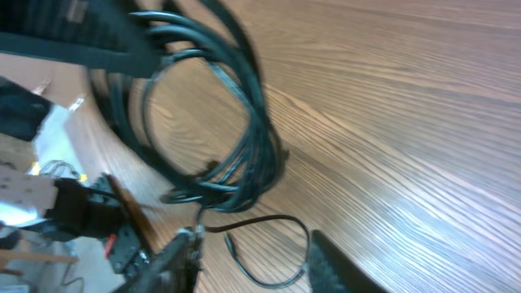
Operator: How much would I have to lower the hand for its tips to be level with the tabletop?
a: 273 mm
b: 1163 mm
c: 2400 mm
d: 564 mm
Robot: a: 273 mm
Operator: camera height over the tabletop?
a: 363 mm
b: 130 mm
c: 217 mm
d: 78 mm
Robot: a: 363 mm
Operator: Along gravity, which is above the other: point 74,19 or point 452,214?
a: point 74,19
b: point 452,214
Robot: a: point 74,19
